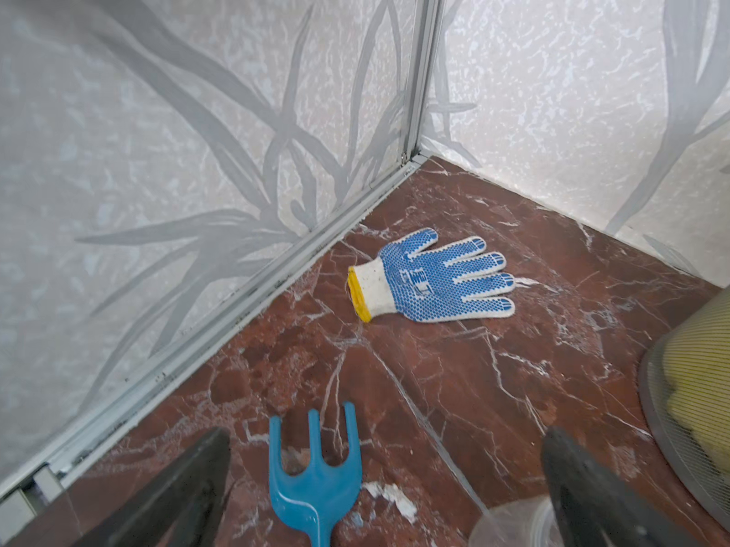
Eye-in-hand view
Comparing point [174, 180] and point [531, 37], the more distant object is point [531, 37].
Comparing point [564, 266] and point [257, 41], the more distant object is point [564, 266].
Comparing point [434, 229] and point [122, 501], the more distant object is point [434, 229].
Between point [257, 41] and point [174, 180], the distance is 0.147 m.
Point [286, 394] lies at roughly 0.304 m from the camera.
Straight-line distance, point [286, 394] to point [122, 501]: 0.135 m.
